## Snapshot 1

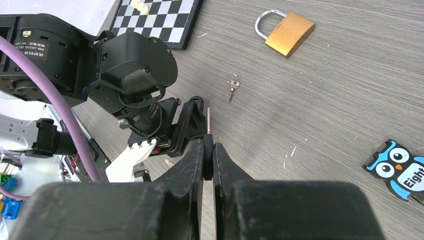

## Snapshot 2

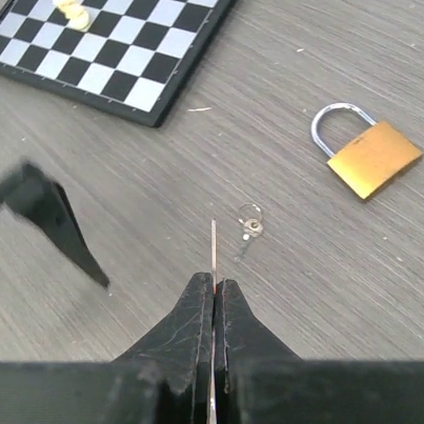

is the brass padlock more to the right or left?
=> right
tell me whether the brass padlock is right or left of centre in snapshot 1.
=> right
